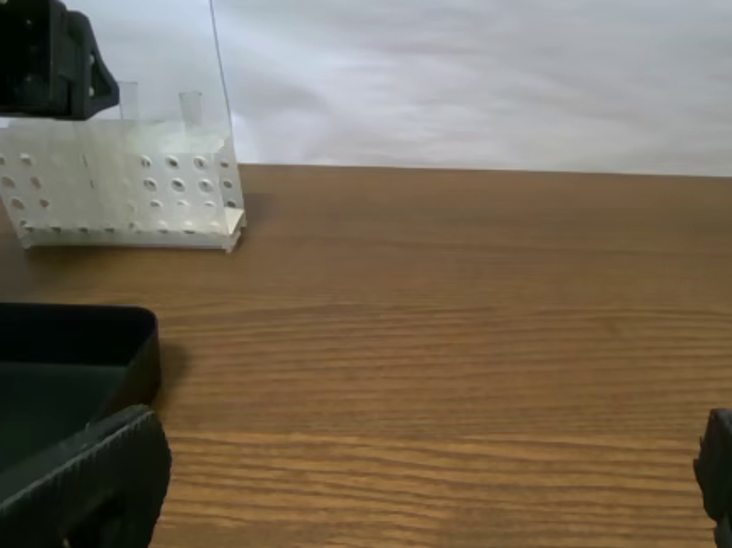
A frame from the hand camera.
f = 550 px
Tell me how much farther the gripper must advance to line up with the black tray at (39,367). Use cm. 16.5 centimetres ahead.
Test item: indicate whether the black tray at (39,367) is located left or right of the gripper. Left for the black tray at (39,367).
